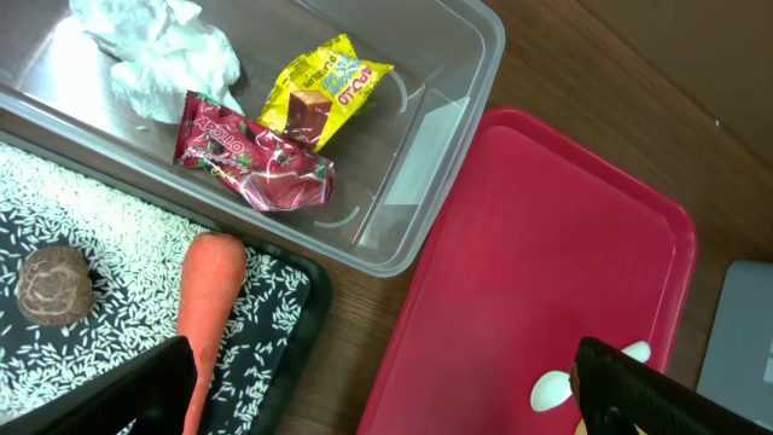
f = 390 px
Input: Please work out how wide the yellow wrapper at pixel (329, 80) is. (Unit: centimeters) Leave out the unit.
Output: 5.4
